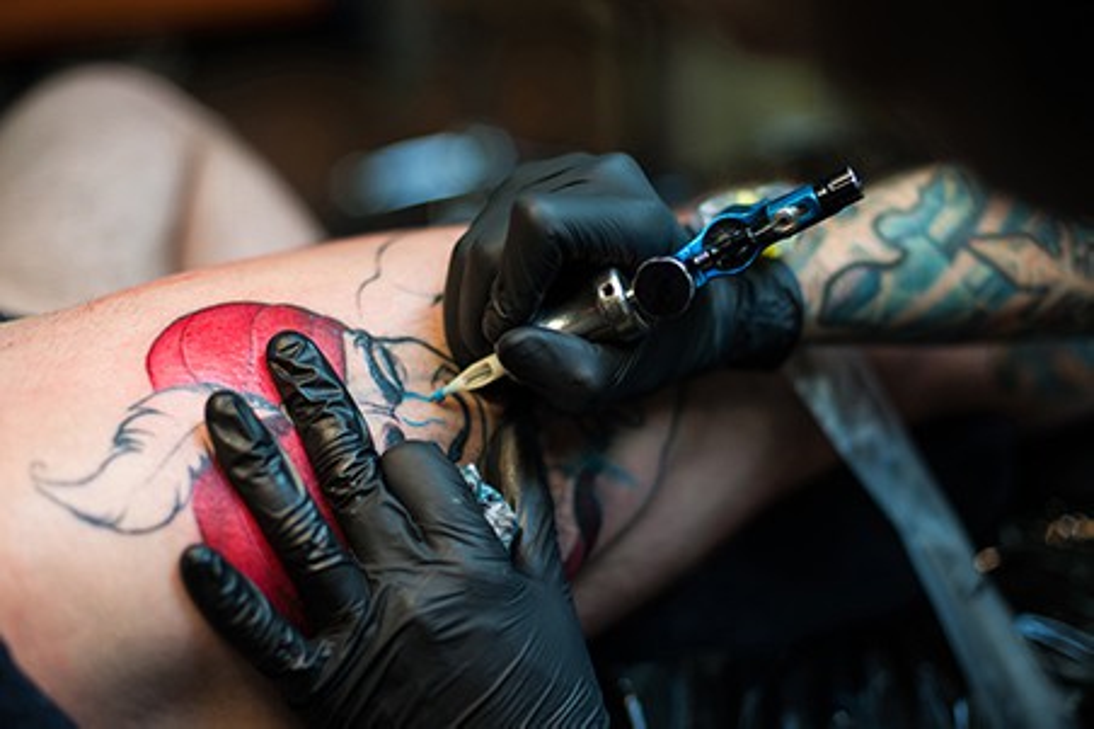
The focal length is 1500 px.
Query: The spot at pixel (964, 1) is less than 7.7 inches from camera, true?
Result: No.
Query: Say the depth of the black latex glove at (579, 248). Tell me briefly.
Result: Depth: 19.4 inches.
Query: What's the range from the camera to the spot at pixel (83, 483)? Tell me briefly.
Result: It's roughly 18.4 inches from the lens.
